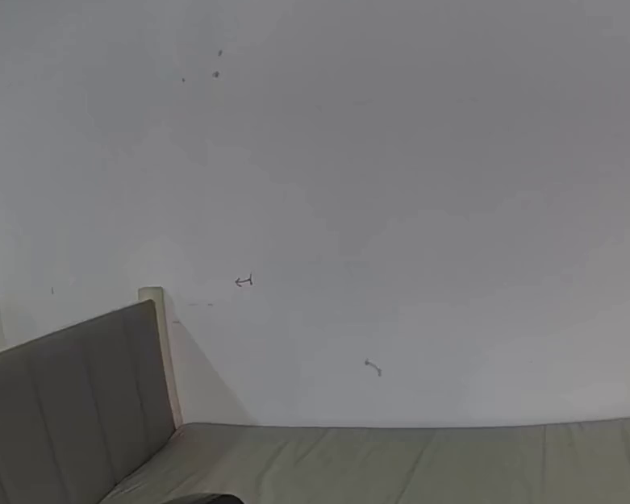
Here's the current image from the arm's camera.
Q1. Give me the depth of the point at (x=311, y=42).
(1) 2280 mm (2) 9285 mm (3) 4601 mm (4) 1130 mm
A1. 4

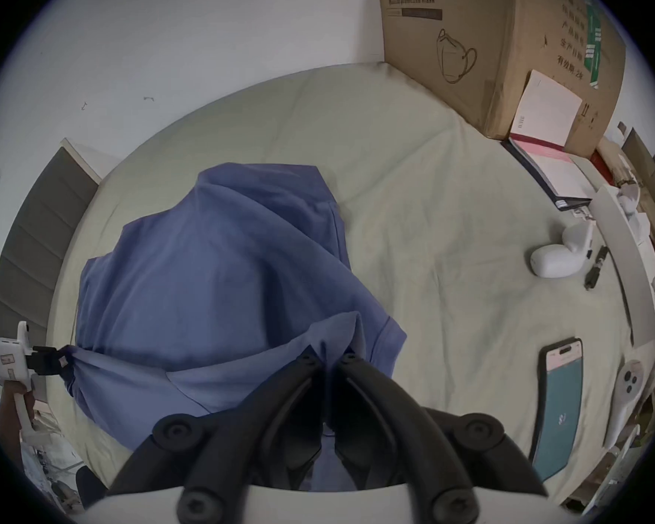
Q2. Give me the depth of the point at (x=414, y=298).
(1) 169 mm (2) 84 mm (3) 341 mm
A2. 1

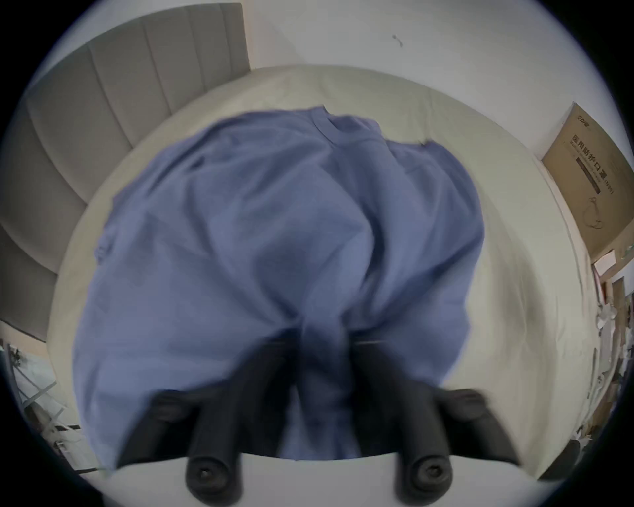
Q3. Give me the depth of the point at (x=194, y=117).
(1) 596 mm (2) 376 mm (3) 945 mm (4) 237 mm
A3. 4

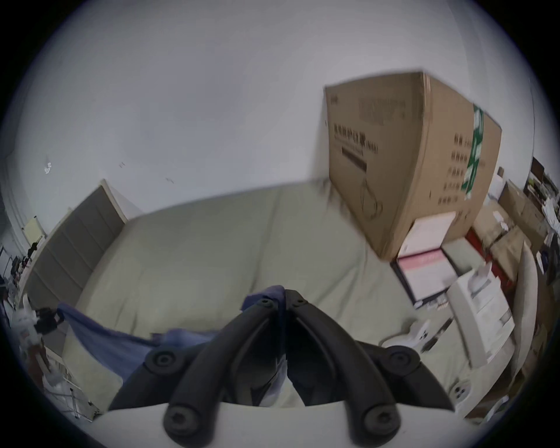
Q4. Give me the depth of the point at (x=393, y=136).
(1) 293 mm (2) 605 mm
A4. 1

